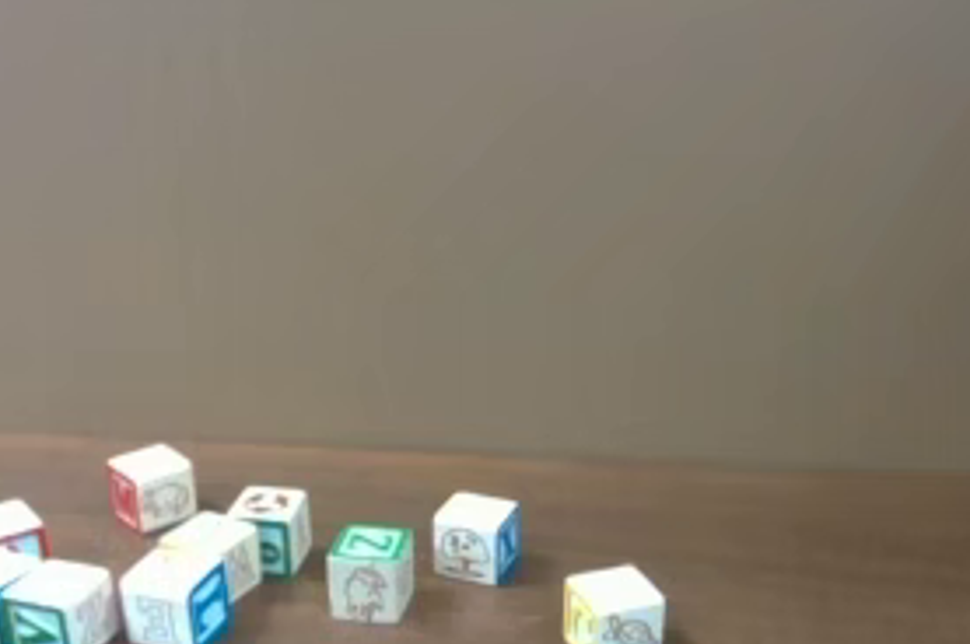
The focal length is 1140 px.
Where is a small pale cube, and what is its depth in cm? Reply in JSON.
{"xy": [369, 561], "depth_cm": 47.1}
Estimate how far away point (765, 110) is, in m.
0.553
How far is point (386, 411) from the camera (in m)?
0.637
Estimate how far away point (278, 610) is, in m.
0.485
